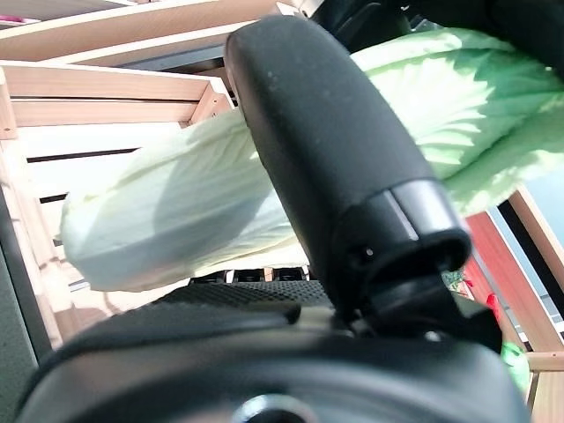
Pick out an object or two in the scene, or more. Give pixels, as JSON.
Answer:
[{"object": "cabbage", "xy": [177, 221]}]

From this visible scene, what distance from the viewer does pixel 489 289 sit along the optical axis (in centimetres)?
62.2

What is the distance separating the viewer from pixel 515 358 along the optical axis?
1.743 ft
